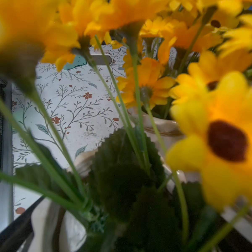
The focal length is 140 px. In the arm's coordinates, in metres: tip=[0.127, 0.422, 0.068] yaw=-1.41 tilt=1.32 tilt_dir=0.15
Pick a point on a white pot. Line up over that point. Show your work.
White pot: pixel (70, 231)
Where the gripper would land: (119, 232)
Gap right in the picture ≈ -0.027 m
Gap up in the picture ≈ -0.018 m
Picture right, in the arm's axes = (cos(yaw), sin(yaw)) = (cos(-1.41), sin(-1.41)) = (0.160, -0.987)
Picture up, in the arm's axes = (-sin(yaw), cos(yaw)) = (0.987, 0.160)
Move = gap right × picture right + gap up × picture up = -0.027 × (0.160, -0.987) + (-0.018) × (0.987, 0.160) = (-0.022, 0.024) m
New position = tip + move = (0.127, 0.422) + (-0.022, 0.024) = (0.105, 0.446) m
Length of the move = √((-0.022)² + 0.024²) = 0.033 m
Lined up already (within 0.02 m)? 0.033 ≥ 0.02, so no
